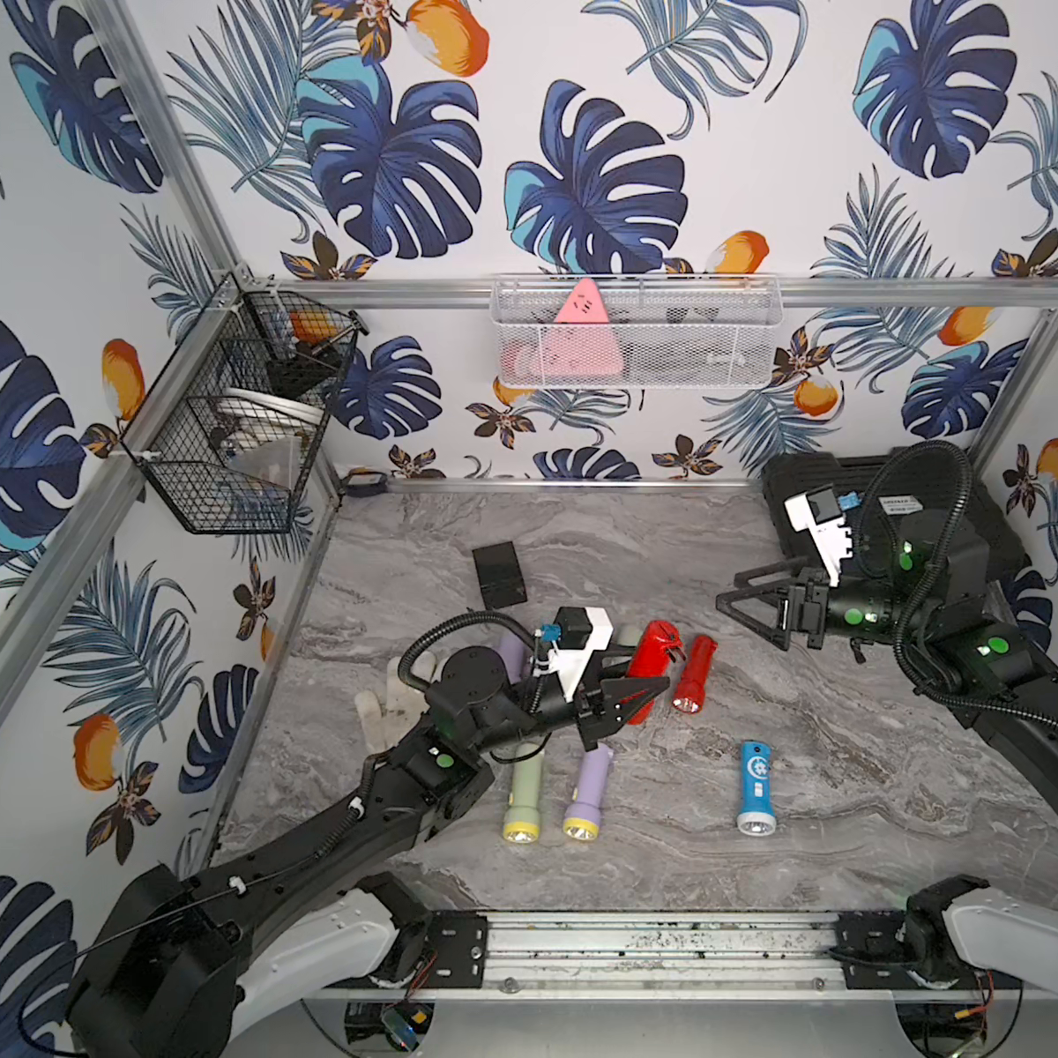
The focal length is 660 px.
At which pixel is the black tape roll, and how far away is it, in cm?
(362, 480), 124.0 cm
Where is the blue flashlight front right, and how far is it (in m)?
(756, 817), 0.820 m
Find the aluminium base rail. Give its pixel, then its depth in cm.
(528, 955), 76.9 cm
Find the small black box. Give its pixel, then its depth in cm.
(498, 567), 107.4 cm
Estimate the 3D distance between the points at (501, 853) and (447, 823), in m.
0.267
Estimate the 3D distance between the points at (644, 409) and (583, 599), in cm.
35.4
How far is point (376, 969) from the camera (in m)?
0.639
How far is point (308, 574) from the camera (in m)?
1.167
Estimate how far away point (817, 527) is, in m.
0.615
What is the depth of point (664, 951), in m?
0.771
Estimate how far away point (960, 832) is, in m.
0.851
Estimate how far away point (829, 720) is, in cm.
94.7
